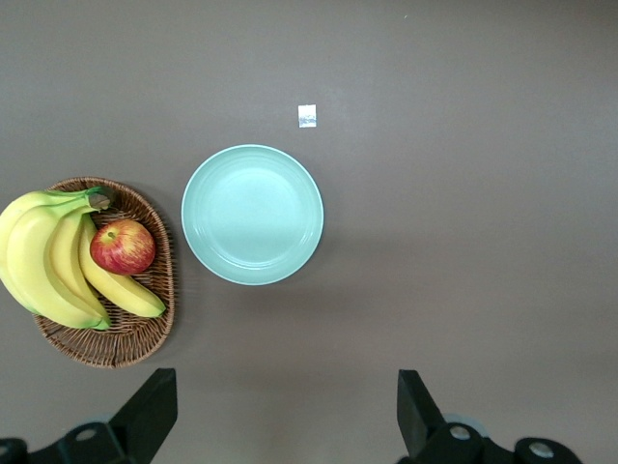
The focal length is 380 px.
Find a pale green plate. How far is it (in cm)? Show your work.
Position in the image: (251, 214)
Opposite edges: (181, 215), (323, 215)
Size in the image = 323 - 181 = 142 px
Physical size ≈ 19.9 cm
Depth = focal length · physical size / size in the image = 380 · 19.9 / 142 = 53.3 cm
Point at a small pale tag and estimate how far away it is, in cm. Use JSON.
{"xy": [306, 116], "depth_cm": 52.3}
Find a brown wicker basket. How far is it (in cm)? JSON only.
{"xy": [156, 329], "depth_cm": 54.9}
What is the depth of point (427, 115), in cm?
52.6
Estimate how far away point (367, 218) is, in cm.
55.1
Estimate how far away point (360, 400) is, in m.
0.606
